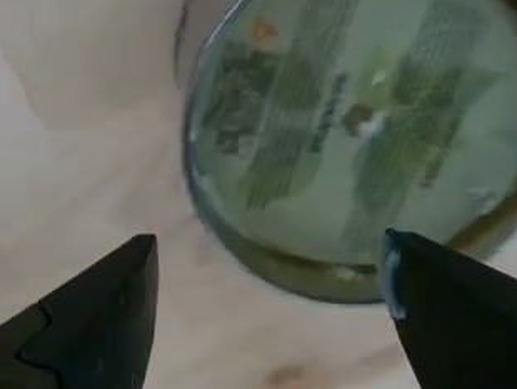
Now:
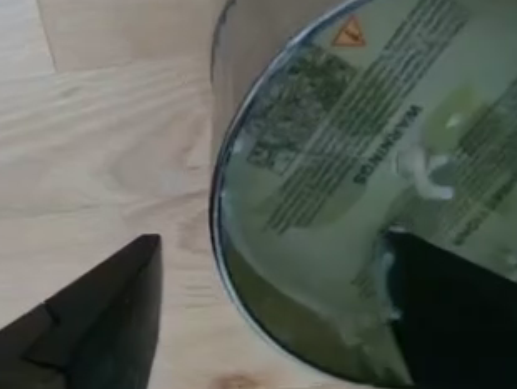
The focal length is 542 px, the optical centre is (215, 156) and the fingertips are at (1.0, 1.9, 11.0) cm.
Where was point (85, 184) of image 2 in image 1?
[101, 227]
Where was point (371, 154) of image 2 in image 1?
[318, 123]
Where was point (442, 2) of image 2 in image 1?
out of view
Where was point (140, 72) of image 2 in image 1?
[121, 122]
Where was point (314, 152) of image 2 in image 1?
[268, 132]
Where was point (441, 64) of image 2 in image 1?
[352, 33]
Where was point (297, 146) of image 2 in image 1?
[253, 129]
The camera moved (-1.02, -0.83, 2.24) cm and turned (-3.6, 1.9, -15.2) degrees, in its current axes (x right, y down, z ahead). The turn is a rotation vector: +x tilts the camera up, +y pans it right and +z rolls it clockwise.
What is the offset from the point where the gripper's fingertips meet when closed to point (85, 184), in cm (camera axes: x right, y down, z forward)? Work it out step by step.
In image 1: (101, 227)
Lens distortion: small
Without the rotation = (101, 227) rotated by (3.6, -1.9, 15.2) degrees = (73, 159)
Disparity in y = 159 - 184 = -25 px
Pixels from centre = 159 - 156 = 3 px
Depth = (focal length · move down - pixels from centre · move ahead) / disparity = (542 · (-0.83) - 3 · 2.24) / (-25) = (-449.86 - 6.72) / (-25) = -456.58 / (-25) = 18.3 cm
Right of the camera = (x - centre x) · depth / focal length = (85 - 215) · 18.3 / 542 = -4.4 cm
Down from the camera = (y - centre y) · depth / focal length = (184 - 156) · 18.3 / 542 = 0.9 cm
Offset = (right, down, depth) - fingertips = (-4.4, 0.9, 18.3) - (1.0, 1.9, 11.0) = (-5.4, -1.0, 7.3) cm
Is that point where the fingertips would close? no
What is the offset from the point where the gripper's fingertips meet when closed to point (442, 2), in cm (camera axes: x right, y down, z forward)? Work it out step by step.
In image 1: out of view, so can't triangulate
Estimated depth ≈ 9.6 cm
Right of the camera = (x - centre x) · depth / focal length = (442 - 215) · 9.6 / 542 = 4.0 cm
Down from the camera = (y - centre y) · depth / focal length = (2 - 156) · 9.6 / 542 = -2.7 cm
Offset = (right, down, depth) - fingertips = (4.0, -2.7, 9.6) - (1.0, 1.9, 11.0) = (3.0, -4.6, -1.4) cm
Is that point where the fingertips would close? no
